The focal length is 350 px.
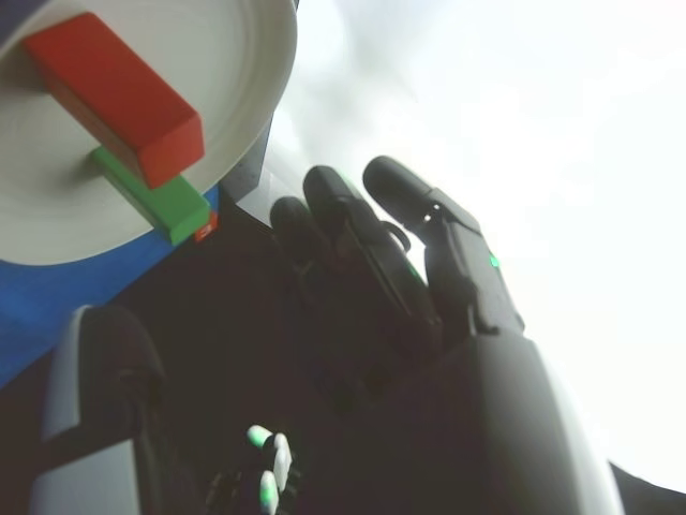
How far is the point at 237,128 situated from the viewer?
24.7cm
